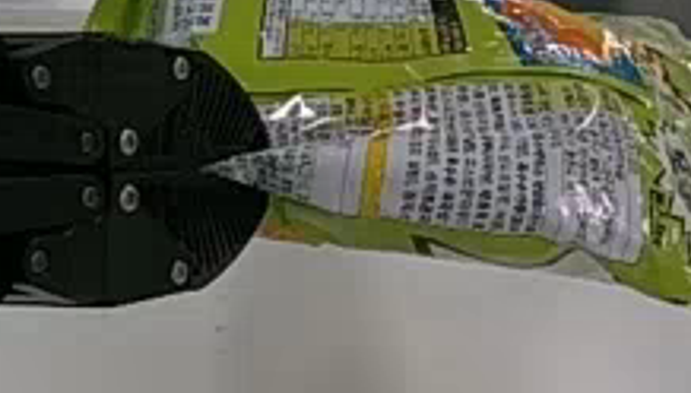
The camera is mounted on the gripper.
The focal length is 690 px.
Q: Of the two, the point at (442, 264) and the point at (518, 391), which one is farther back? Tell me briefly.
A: The farther one is the point at (442, 264).
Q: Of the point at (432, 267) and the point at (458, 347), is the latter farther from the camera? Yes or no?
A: No.
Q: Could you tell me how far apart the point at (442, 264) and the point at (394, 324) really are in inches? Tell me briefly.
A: 2.4 inches
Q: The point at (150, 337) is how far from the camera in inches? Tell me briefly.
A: It's 13.4 inches away.
